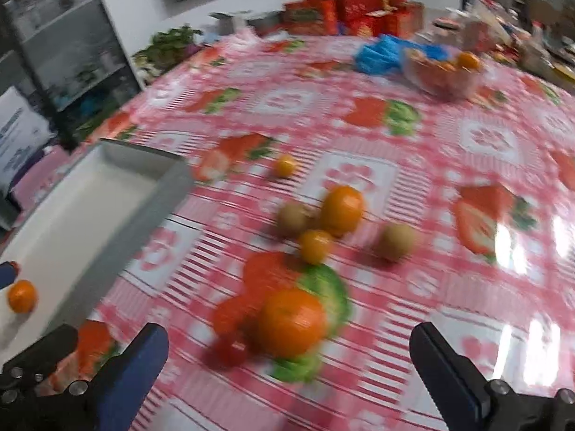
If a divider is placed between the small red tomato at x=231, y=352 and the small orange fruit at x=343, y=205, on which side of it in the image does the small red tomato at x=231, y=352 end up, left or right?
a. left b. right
a
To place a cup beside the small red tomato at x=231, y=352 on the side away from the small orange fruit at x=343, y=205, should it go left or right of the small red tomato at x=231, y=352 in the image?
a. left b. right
a
